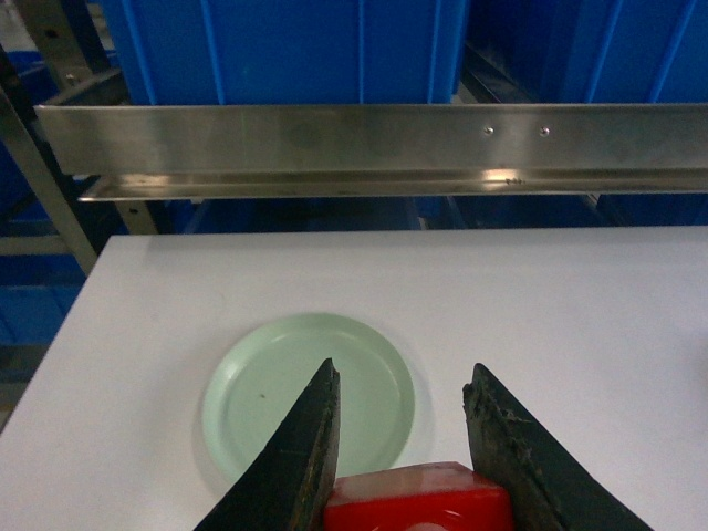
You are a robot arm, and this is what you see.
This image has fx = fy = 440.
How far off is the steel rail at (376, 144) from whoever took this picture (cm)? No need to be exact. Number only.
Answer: 42
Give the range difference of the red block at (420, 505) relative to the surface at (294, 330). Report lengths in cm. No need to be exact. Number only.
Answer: -38
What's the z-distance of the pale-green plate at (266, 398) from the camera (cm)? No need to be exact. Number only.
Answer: 40
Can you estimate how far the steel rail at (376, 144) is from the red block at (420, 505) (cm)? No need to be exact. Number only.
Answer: 39
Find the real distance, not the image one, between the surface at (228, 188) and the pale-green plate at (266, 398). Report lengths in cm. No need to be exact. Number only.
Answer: 22
